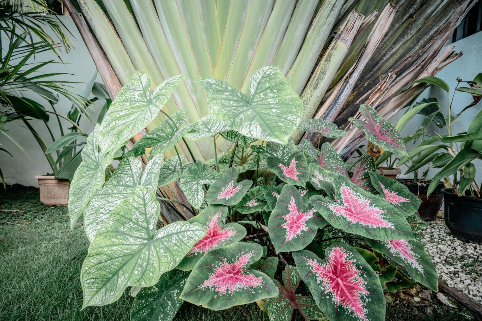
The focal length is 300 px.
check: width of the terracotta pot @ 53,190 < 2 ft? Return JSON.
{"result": true}
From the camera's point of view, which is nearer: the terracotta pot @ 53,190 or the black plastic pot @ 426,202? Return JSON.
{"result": "black plastic pot"}
